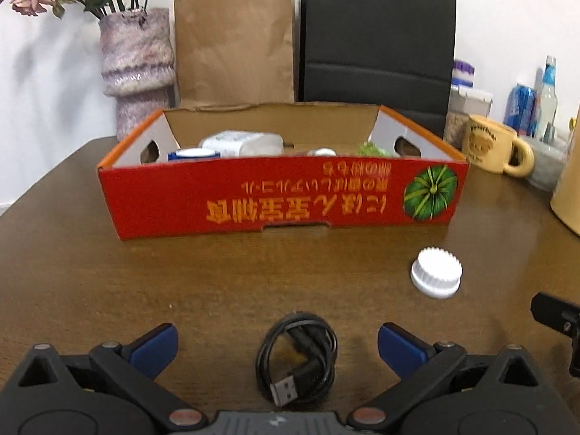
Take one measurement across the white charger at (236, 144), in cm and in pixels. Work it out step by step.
True size ~ 10.0 cm
Edges: (199, 144), (283, 144)
Size in pixels = 283 - 199 = 84 px
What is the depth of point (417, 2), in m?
0.349
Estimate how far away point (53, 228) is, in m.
0.281
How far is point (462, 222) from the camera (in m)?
0.297
